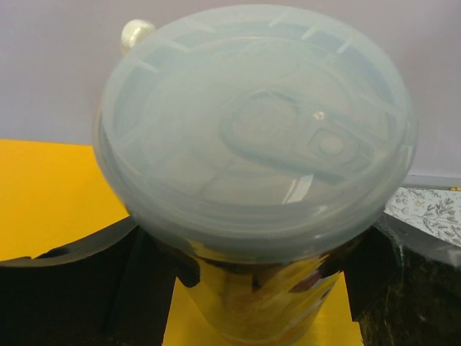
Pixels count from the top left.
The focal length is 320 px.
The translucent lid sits 7.7 centimetres from the camera.
